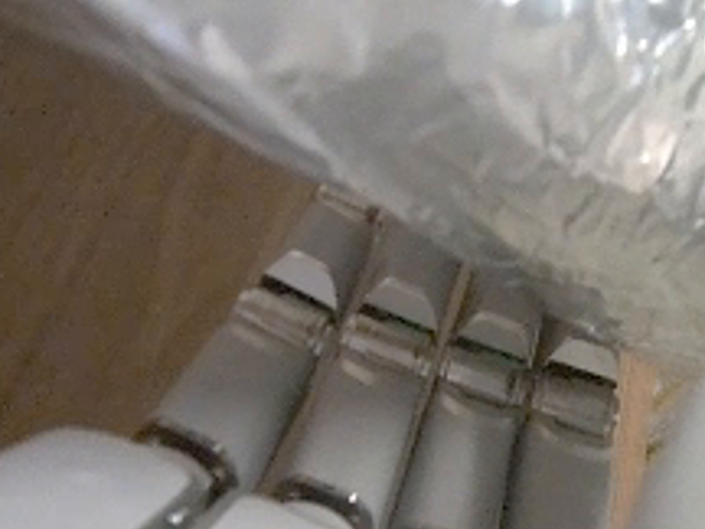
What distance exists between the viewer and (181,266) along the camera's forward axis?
216 mm

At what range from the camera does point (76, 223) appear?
19.6cm

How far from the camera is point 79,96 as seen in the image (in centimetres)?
20.4

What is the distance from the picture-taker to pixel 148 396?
0.657 feet
